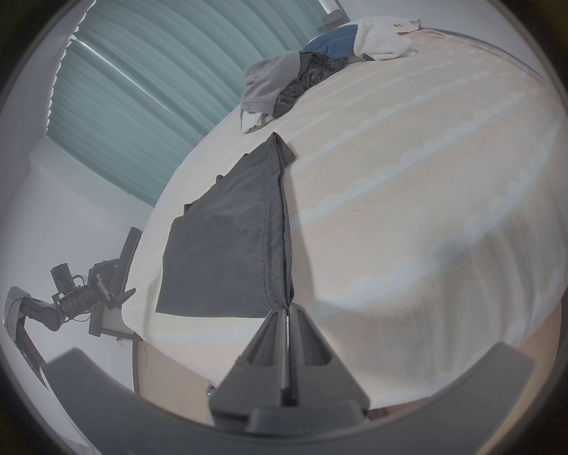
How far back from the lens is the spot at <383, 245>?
9 cm
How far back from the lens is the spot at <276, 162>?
18 cm
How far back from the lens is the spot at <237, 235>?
16 cm
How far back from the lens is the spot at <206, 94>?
107 cm
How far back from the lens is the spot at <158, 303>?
23 cm
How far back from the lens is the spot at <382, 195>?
10 cm
